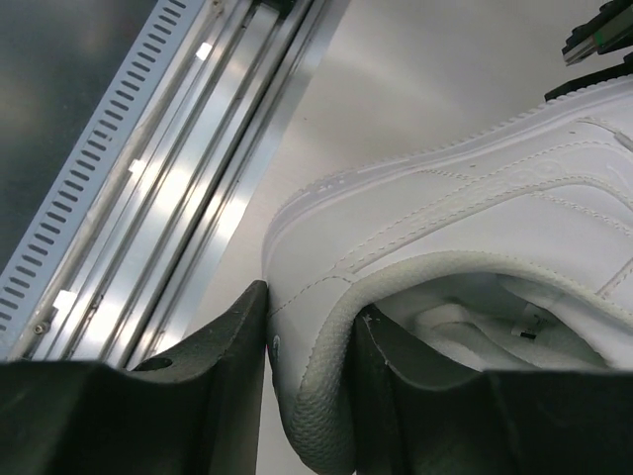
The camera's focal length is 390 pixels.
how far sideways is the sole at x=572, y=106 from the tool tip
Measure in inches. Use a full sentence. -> In the left-right direction, the sole at x=572, y=106 is displaced from the claw by 4.4 inches to the right.
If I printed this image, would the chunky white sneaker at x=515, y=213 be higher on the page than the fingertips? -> Yes.
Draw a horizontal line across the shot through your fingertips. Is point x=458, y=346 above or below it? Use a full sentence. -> In the shot, point x=458, y=346 is below the fingertips.
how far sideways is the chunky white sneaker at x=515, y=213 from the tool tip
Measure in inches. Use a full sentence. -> In the left-right direction, the chunky white sneaker at x=515, y=213 is displaced from the claw by 2.6 inches to the right.
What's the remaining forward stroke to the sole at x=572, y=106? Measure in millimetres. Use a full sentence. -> Moving straight along its axis, the tool tip reaches the level of the sole at x=572, y=106 after 65 millimetres.
